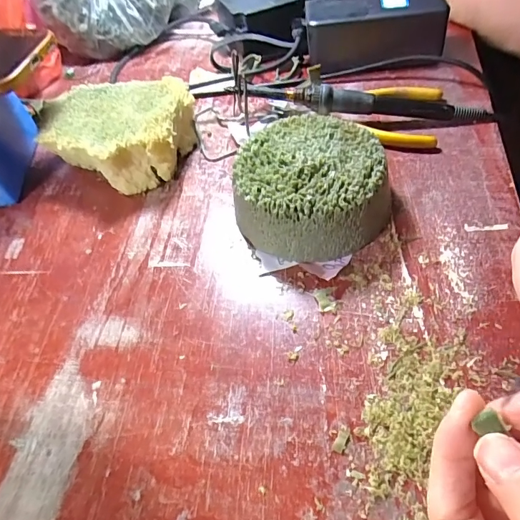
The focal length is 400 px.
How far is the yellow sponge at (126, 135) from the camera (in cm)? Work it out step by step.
Edge pixels: (39, 137), (196, 137)
Actual size ≈ 13.0 cm
Size in the image = 196 − 39 = 157 px
Depth = focal length × actual size / size in the image = 400 × 13.0 / 157 = 33.1 cm
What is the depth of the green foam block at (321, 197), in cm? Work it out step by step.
Edge pixels: (232, 188), (391, 189)
Actual size ≈ 11.0 cm
Size in the image = √((391 − 232)² + (189 − 188)²) = 159 px
Depth = focal length × actual size / size in the image = 400 × 11.0 / 159 = 27.7 cm
